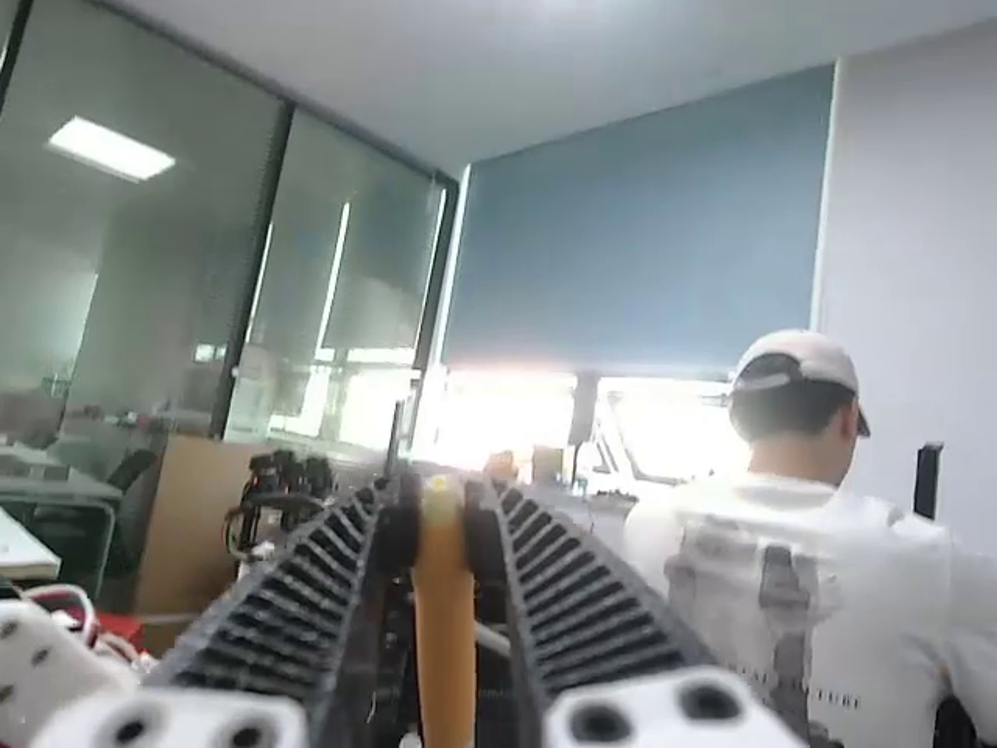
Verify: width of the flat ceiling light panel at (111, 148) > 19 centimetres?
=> No.
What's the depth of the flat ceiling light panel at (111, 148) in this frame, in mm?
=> About 2540 millimetres from the camera.
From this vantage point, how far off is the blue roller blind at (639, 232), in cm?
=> 259.1 centimetres or so.
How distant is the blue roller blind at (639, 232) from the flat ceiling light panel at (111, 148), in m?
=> Around 1.921 metres, point to point.
